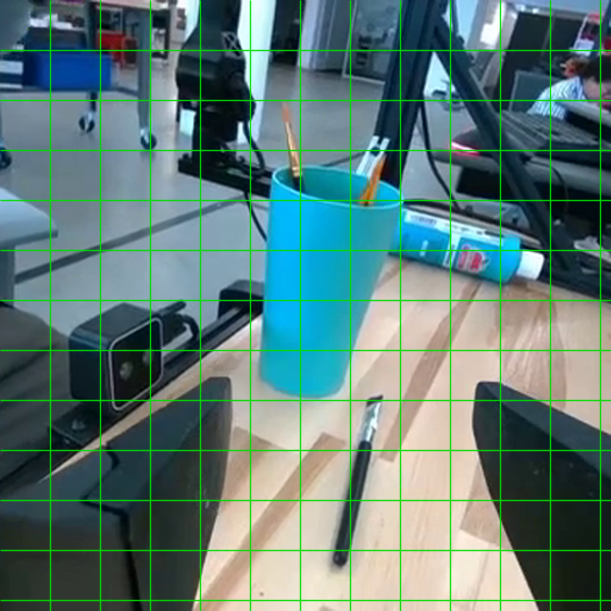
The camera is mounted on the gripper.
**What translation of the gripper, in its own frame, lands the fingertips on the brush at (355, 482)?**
right: 0.7 in, down: 5.0 in, forward: 5.4 in

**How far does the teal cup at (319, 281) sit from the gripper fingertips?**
approx. 8.0 in

